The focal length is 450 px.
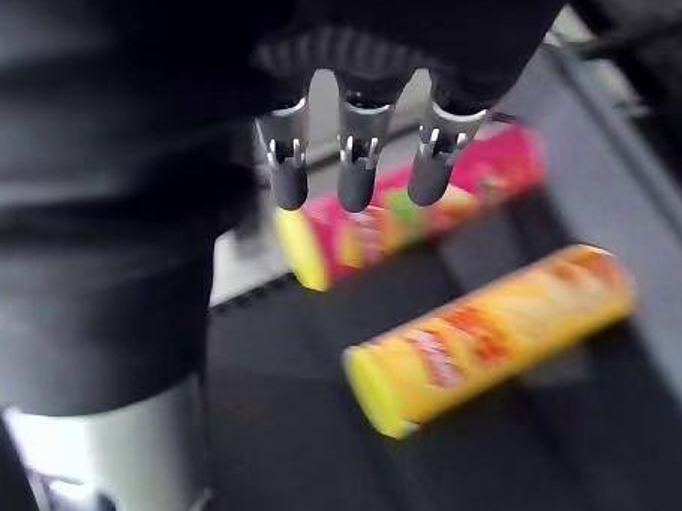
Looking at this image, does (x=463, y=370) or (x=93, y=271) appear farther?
(x=463, y=370)

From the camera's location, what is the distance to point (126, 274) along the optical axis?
5.7 cm

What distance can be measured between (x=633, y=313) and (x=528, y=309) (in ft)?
0.337

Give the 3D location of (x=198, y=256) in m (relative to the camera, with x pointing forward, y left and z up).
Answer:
(0.064, 0.021, 0.000)

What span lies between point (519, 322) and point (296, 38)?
1.117 ft

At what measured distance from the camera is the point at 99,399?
2.55 inches

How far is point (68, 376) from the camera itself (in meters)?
0.062

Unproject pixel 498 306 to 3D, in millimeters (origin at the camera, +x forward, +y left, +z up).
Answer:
(369, -121, -41)

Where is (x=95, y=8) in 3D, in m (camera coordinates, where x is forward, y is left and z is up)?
(0.044, 0.024, 0.024)

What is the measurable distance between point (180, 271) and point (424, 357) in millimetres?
304

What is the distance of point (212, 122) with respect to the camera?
5.7 cm

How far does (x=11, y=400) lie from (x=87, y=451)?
14 millimetres

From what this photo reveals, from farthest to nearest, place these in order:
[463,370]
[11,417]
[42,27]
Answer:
[463,370] → [11,417] → [42,27]

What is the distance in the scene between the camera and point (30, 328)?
58mm

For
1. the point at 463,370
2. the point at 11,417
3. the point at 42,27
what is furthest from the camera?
the point at 463,370

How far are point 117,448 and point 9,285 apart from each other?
32 millimetres

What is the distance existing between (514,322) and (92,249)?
352 millimetres

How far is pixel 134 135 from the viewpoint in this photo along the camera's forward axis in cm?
5.1

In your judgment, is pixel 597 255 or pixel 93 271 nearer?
pixel 93 271

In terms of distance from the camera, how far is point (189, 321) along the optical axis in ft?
0.227

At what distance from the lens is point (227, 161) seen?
6.4cm

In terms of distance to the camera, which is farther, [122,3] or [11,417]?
[11,417]

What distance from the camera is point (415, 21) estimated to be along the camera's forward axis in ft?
0.230
